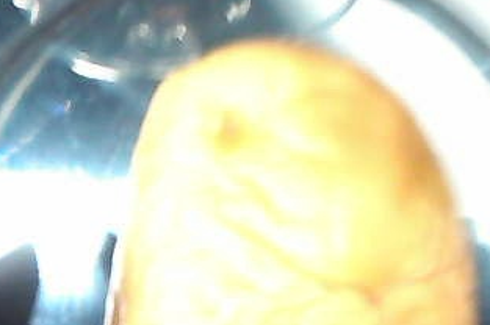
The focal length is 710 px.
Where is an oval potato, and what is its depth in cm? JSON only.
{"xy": [288, 275], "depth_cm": 8.8}
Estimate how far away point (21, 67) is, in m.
0.148
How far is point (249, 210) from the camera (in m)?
0.092
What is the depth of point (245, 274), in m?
0.089
